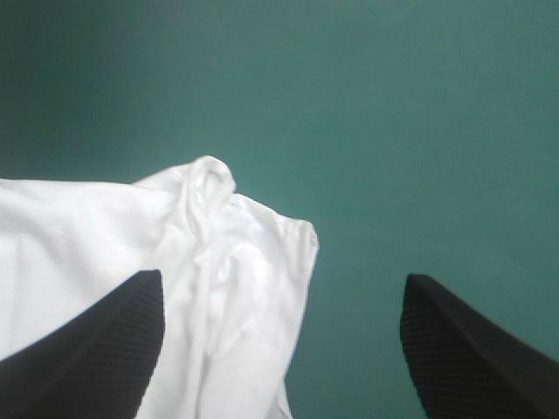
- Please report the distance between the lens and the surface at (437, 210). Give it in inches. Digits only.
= 12.0
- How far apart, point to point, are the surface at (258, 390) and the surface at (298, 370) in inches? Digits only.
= 1.1
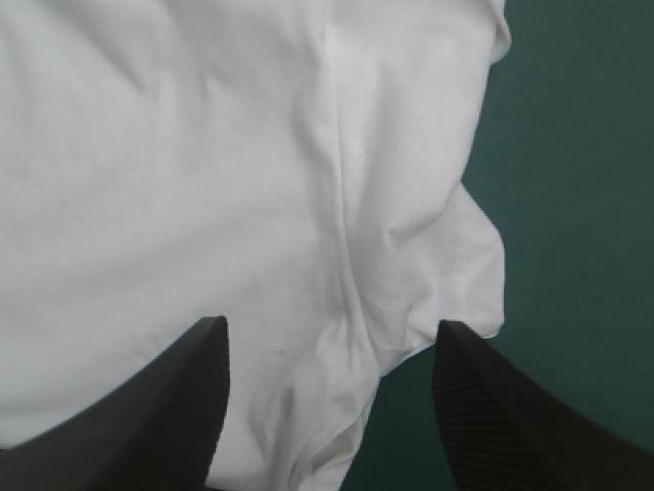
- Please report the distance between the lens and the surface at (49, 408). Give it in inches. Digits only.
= 9.8
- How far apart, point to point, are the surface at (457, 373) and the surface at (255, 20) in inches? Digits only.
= 7.8
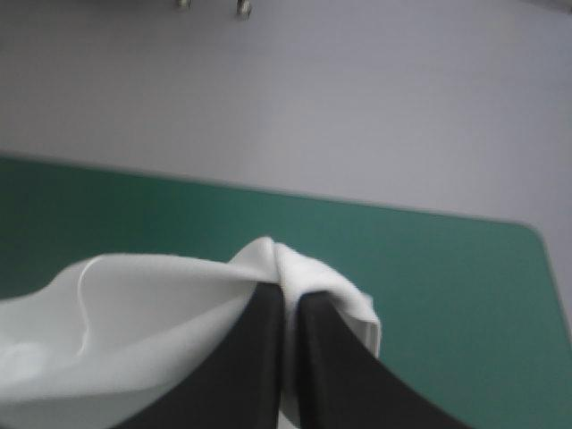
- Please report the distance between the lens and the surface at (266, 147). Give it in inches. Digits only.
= 29.9
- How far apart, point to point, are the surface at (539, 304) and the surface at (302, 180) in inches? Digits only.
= 14.9
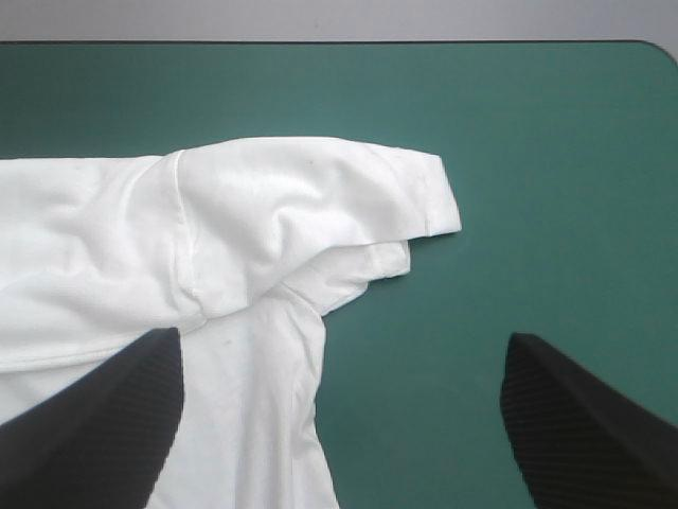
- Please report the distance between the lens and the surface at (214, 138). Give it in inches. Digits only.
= 12.9
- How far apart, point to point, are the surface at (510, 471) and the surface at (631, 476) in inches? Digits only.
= 10.0
